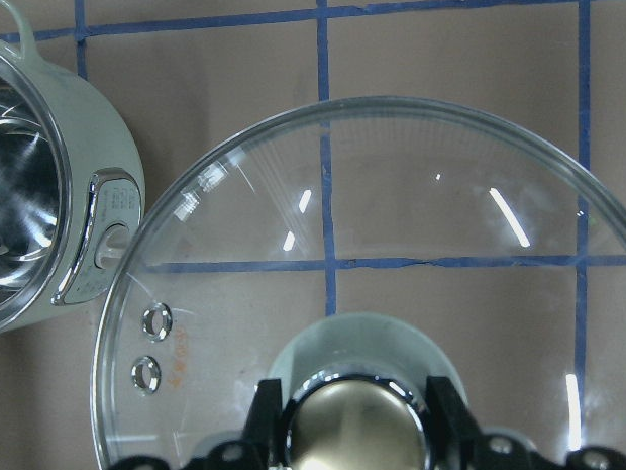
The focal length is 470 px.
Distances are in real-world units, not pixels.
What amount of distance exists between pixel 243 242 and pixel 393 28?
23.9 centimetres

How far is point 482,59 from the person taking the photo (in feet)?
1.381

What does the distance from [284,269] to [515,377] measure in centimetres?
24.6

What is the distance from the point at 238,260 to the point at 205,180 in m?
0.212

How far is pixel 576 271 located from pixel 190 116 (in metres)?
0.395

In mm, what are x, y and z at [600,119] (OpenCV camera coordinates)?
(259, -104, 414)

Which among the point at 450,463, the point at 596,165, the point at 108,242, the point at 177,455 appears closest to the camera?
the point at 450,463

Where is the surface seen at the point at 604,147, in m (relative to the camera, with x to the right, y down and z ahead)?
(0.264, -0.080, 0.415)

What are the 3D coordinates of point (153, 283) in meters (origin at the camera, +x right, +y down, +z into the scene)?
(-0.076, 0.023, 0.225)

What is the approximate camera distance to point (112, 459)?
0.680 ft

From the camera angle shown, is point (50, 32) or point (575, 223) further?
point (50, 32)

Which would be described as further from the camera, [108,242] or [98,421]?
[108,242]

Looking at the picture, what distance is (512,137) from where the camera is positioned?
194 millimetres

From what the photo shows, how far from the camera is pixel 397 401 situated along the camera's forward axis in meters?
0.133

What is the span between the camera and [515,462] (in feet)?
0.338

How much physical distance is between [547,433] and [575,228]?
0.199m

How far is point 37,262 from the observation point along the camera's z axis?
43.7cm

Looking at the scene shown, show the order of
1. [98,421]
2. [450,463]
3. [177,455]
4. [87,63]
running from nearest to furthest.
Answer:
[450,463] < [98,421] < [177,455] < [87,63]

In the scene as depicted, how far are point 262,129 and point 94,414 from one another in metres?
0.148

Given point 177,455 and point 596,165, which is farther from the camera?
point 596,165

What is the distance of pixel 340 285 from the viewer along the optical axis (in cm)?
45.8

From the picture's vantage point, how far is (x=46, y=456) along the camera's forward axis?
51.4 cm

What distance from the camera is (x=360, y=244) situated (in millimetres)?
452
